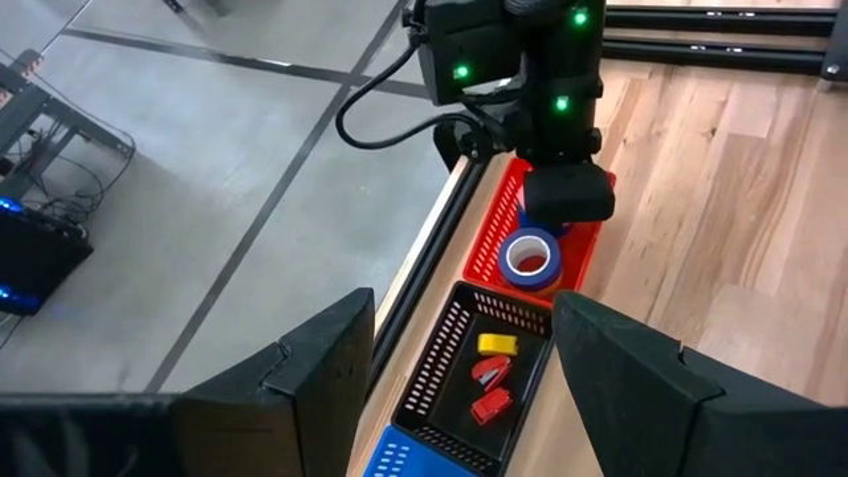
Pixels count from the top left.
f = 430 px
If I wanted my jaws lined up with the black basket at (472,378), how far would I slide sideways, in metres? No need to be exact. right 0.04 metres
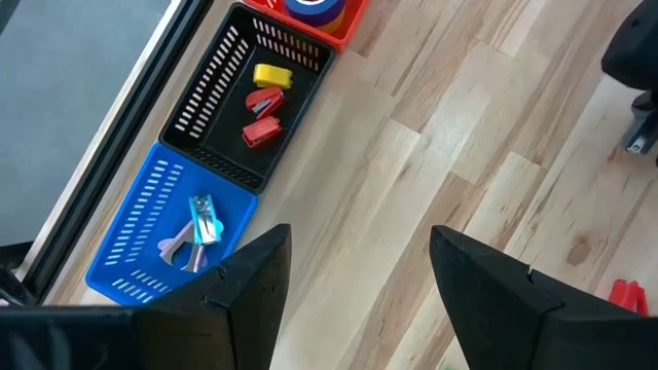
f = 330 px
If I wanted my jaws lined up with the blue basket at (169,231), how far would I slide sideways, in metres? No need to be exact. left 0.19 metres
